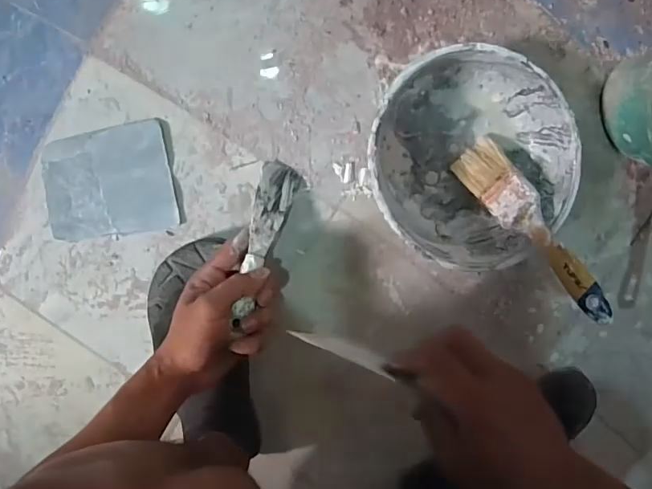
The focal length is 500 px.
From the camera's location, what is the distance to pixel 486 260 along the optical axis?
43.9cm

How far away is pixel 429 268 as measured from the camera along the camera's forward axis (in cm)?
50.7

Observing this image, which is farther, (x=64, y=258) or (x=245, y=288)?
(x=64, y=258)

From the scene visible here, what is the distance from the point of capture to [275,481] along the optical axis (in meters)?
0.577

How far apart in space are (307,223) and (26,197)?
1.021 feet

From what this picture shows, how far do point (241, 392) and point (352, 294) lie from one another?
0.508ft

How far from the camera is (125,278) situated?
1.658ft

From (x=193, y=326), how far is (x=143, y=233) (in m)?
0.143

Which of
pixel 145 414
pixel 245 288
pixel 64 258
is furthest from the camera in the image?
pixel 64 258

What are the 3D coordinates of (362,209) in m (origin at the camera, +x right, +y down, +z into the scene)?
(0.036, -0.035, 0.488)

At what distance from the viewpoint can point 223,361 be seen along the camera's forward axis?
421 millimetres

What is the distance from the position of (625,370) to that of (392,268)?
1.161 feet

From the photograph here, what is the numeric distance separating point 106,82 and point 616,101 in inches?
20.08

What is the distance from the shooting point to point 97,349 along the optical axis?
530 mm

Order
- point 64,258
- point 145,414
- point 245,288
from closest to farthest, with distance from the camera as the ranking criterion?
point 145,414 < point 245,288 < point 64,258

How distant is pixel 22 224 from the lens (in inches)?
19.04

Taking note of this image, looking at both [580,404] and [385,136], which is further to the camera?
[580,404]

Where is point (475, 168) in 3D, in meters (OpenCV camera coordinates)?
(0.144, -0.075, 0.458)

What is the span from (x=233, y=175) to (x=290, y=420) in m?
0.305

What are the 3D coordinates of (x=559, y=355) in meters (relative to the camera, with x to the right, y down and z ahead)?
(0.283, 0.125, 0.536)

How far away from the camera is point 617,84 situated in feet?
1.364

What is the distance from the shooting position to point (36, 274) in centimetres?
50.0
